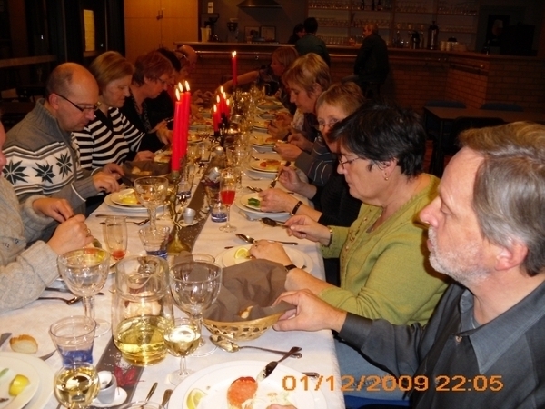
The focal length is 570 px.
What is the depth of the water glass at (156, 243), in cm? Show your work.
Edges: (159, 225), (159, 256)
Physical span ~ 8.8 cm
Apparent span = 256 - 225 = 31 px
Distance from the camera = focal length * physical span / apparent span = 570 * 8.8 / 31 = 161.8 cm
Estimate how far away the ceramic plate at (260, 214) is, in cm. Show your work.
Edges: (236, 204), (286, 220)
Physical span ~ 18.5 cm
Apparent span = sqrt((286 - 236)**2 + (220 - 204)**2) = 52 px
Distance from the camera = focal length * physical span / apparent span = 570 * 18.5 / 52 = 202.8 cm
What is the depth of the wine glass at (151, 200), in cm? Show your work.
Edges: (152, 176), (152, 229)
Physical span ~ 16.2 cm
Apparent span = 229 - 176 = 53 px
Distance from the camera = focal length * physical span / apparent span = 570 * 16.2 / 53 = 174.2 cm
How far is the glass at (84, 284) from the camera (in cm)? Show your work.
Edges: (95, 247), (95, 336)
Physical span ~ 18.5 cm
Apparent span = 336 - 247 = 89 px
Distance from the camera = focal length * physical span / apparent span = 570 * 18.5 / 89 = 118.5 cm
